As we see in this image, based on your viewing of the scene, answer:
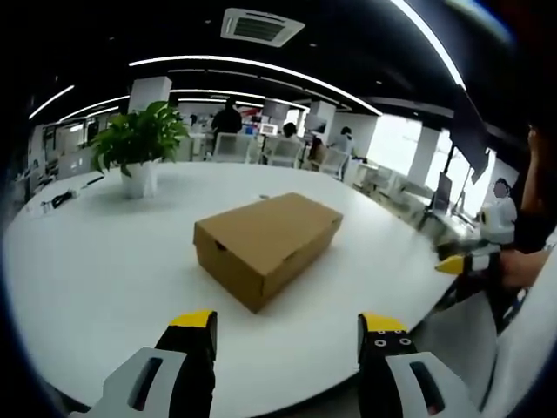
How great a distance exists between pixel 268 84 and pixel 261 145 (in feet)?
9.678

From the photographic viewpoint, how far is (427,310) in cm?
30.9

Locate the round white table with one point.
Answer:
(96,279)

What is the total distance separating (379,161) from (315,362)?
5800mm

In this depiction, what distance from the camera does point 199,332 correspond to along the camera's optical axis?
0.076 metres

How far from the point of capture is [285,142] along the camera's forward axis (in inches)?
98.14

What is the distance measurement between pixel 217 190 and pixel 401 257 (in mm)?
694

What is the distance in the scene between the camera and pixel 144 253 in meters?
0.294

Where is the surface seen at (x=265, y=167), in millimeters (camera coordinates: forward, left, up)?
(1119, 143, 365)

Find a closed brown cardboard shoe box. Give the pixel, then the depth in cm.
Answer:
(264, 241), 27.4 cm

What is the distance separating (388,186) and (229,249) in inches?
194.02

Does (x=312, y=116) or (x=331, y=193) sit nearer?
(x=331, y=193)

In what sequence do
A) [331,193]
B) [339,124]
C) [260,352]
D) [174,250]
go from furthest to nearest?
[339,124]
[331,193]
[174,250]
[260,352]

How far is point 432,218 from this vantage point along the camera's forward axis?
0.884 m

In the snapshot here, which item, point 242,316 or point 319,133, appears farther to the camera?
point 319,133

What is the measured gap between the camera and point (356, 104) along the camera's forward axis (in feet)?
15.466

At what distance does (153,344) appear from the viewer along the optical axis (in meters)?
0.158

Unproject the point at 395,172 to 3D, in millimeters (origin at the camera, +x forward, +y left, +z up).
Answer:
(4188, -2915, 1411)

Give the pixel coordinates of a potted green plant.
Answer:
(137, 148)

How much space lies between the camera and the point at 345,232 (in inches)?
22.18
